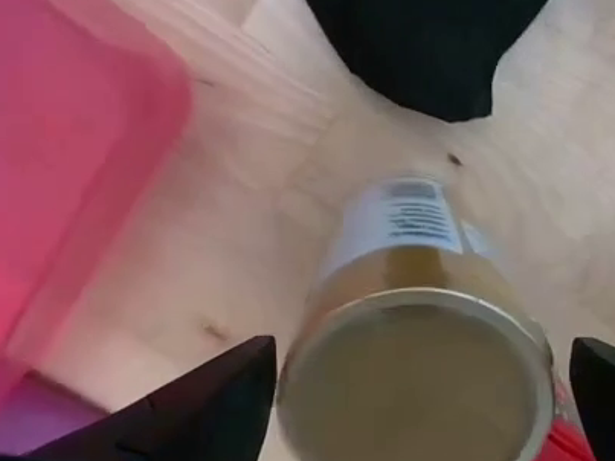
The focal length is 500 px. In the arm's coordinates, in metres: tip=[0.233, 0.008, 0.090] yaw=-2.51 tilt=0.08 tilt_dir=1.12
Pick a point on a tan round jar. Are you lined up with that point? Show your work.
Tan round jar: pixel (411, 393)
Spot straight below the gripper: (424, 353)
Gap right in the picture: about -0.003 m
Gap up in the picture: about -0.003 m
Picture right, in the arm's axes = (cos(yaw), sin(yaw)) = (cos(-2.51), sin(-2.51)) = (-0.807, -0.590)
Picture up, in the arm's axes = (-sin(yaw), cos(yaw)) = (0.590, -0.807)
Move = gap right * picture right + gap up * picture up = -0.003 * (-0.807, -0.590) + (-0.003) * (0.590, -0.807) = (0.001, 0.004) m
New position = tip + move = (0.233, 0.008) + (0.001, 0.004) = (0.234, 0.012) m
Distance to move = sqrt(0.001^2 + 0.004^2) = 0.004 m
Lined up (within 0.02 m)? 0.004 < 0.02, so yes
